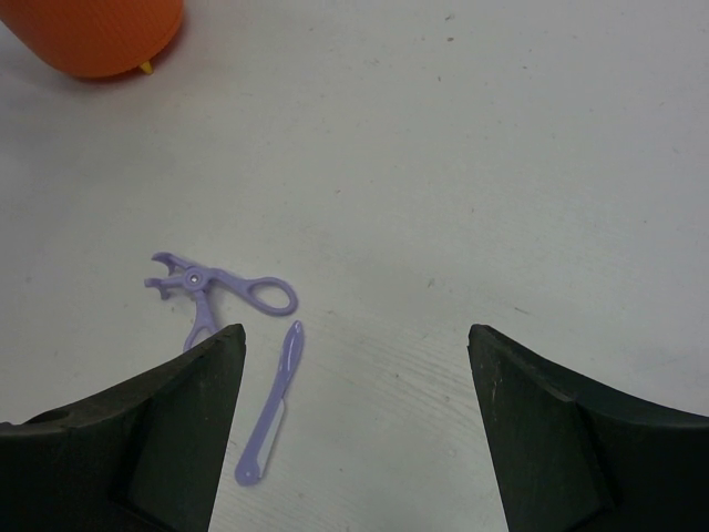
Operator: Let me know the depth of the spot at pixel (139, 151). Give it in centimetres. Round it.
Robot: 37
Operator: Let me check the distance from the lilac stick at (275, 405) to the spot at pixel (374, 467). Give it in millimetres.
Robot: 72
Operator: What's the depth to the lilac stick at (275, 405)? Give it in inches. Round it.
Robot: 11
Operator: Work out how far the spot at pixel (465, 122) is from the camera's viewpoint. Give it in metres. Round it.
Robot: 0.35
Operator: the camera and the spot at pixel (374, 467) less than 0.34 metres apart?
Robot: yep
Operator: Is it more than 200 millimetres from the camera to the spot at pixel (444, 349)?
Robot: yep
